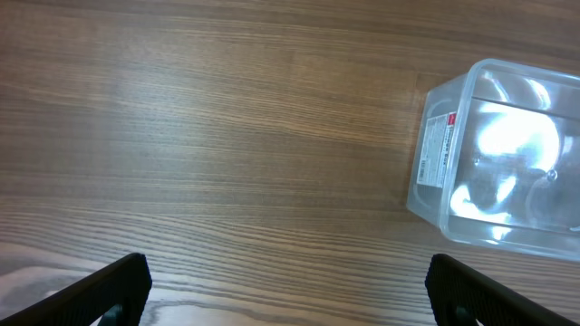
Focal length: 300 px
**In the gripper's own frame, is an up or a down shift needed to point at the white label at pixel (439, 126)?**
down

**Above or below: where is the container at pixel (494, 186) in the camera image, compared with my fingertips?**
above

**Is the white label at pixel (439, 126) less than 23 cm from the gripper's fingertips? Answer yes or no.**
no

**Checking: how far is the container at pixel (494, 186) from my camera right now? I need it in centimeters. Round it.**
40

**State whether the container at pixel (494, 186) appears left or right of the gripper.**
right

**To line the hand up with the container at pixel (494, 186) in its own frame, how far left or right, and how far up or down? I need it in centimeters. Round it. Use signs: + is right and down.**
[28, 13]

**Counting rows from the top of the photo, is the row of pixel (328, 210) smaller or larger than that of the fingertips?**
smaller

